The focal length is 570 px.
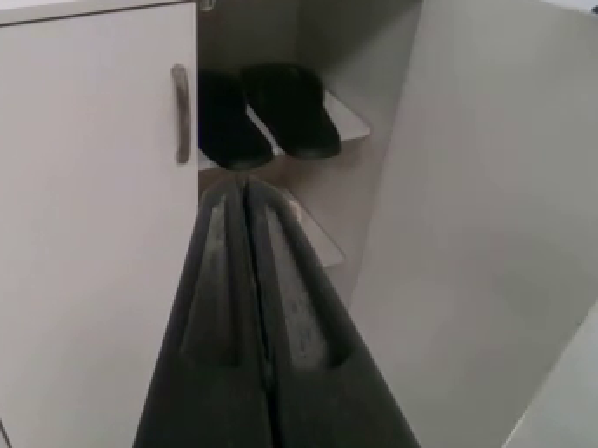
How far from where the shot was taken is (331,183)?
2.609 feet

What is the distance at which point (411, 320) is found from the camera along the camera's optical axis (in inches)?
28.73

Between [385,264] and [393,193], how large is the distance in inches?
3.91

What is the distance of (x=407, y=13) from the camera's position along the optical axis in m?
0.60

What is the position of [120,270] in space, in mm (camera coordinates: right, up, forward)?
(-174, -45, 534)

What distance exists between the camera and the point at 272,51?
0.78m

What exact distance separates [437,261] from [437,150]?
12.7cm

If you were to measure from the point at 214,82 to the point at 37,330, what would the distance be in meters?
0.35

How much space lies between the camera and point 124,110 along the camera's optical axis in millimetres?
442

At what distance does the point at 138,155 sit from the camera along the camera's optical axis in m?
0.47

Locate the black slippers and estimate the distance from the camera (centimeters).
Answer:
(277, 106), 65.5 centimeters

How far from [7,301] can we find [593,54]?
0.53m

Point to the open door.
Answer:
(529, 230)

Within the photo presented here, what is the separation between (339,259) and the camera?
800mm

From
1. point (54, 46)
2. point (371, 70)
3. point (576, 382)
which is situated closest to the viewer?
point (54, 46)

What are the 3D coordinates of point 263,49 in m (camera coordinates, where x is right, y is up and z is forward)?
(-0.050, 0.237, 0.770)

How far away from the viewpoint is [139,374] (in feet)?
2.08

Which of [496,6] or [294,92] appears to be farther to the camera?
[294,92]

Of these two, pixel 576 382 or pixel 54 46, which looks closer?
pixel 54 46
